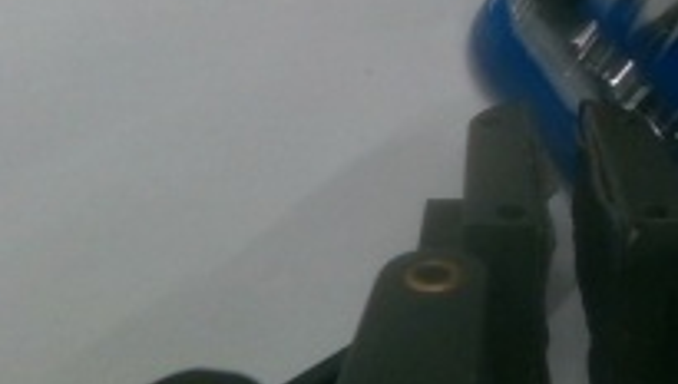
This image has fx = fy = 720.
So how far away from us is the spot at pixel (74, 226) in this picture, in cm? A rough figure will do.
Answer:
approximately 12 centimeters
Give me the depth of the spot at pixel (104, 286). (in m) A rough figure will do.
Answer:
approximately 0.11 meters
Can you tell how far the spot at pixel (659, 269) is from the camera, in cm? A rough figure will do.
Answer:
approximately 7 centimeters
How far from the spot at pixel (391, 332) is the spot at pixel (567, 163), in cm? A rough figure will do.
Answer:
approximately 5 centimeters
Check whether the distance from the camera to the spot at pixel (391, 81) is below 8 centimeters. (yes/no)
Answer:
no
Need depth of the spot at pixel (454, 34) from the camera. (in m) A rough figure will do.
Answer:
approximately 0.13 meters
